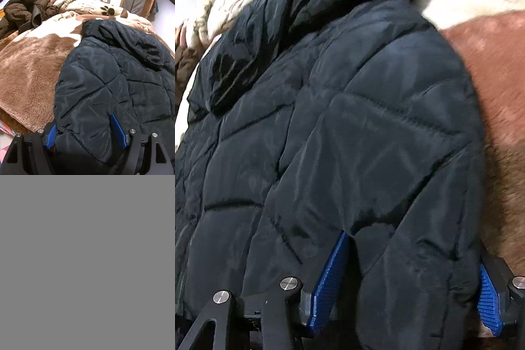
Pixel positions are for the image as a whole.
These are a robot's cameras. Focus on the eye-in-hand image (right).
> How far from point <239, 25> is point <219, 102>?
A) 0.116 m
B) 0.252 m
A
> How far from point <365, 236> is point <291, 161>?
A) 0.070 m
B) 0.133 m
A
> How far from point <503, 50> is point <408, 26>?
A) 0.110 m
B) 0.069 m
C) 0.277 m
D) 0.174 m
B
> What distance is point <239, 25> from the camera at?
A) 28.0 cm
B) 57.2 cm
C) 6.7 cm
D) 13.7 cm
A
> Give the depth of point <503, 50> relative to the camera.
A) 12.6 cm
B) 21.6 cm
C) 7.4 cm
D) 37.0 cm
A
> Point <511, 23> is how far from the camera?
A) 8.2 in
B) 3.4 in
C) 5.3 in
C
